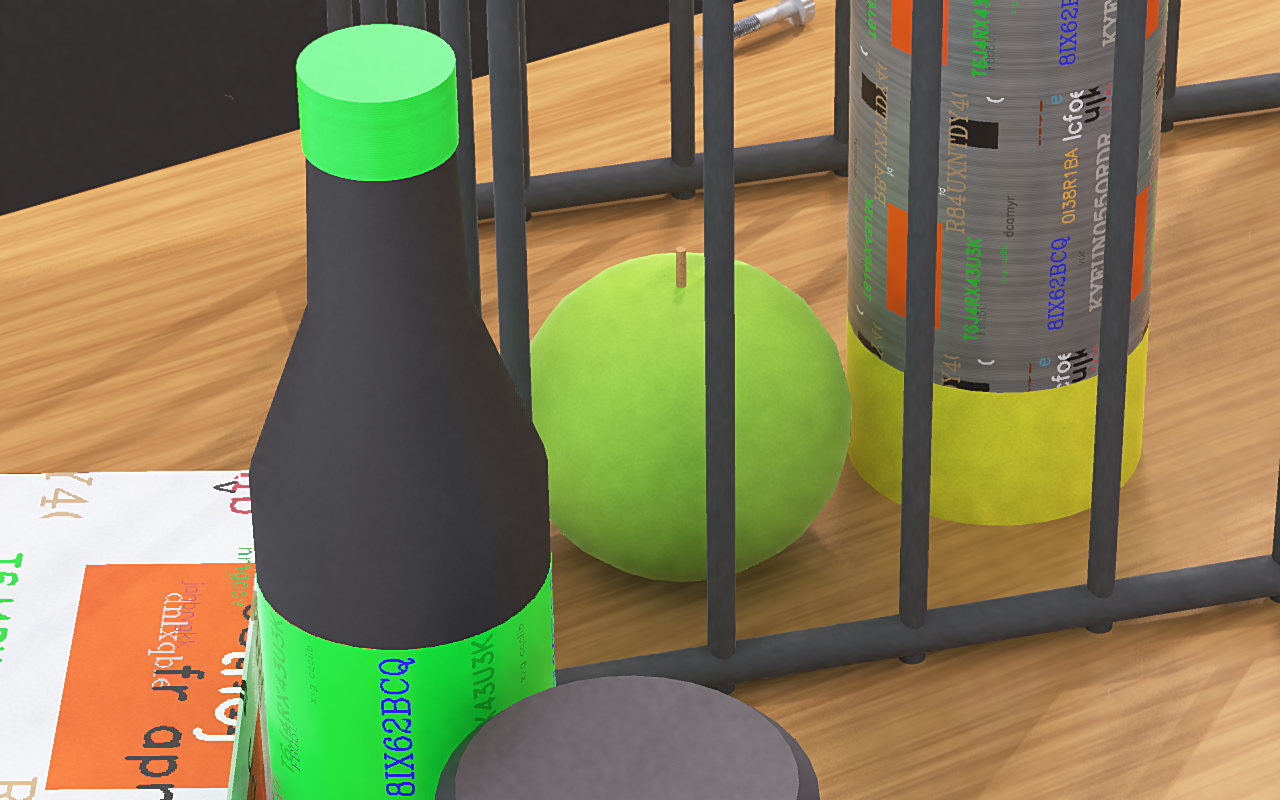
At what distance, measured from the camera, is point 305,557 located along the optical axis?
2.839ft

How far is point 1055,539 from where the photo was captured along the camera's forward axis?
43.13 inches

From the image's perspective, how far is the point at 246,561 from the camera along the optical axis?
96.8cm

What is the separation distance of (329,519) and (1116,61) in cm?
22.6

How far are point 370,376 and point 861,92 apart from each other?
0.805ft

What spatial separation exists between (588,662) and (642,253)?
0.185 metres

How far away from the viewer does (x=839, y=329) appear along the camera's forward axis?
1.176m

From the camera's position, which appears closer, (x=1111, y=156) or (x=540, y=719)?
(x=540, y=719)

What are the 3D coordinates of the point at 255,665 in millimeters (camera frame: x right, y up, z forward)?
(-83, -58, 955)

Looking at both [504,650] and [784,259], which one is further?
[784,259]

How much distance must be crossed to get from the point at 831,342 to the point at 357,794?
22.5cm

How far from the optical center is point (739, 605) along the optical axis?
3.526 feet

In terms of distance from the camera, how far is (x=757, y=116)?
127.1 cm

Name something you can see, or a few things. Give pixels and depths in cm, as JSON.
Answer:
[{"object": "bottle", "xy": [392, 453], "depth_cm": 85.3}]

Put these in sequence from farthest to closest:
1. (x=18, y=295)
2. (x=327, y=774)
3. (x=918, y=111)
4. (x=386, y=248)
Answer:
(x=18, y=295) > (x=918, y=111) > (x=327, y=774) > (x=386, y=248)

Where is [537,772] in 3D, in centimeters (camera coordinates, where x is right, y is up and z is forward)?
(-2.0, -7.2, 84.6)

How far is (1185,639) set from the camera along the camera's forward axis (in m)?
1.061

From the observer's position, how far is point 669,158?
1.229m
